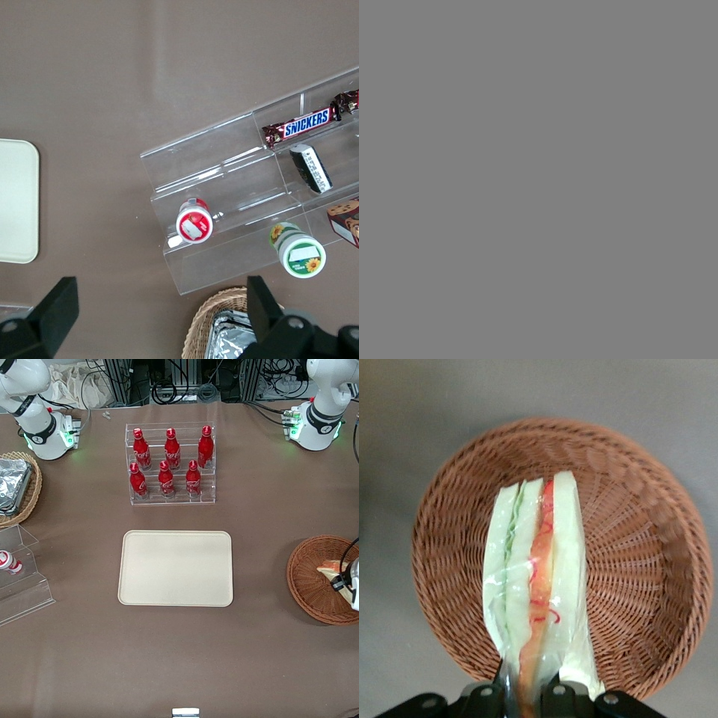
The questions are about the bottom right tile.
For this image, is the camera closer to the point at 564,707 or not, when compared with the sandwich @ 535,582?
yes
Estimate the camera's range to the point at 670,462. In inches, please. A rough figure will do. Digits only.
12
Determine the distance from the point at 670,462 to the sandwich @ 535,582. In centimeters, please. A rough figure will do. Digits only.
21
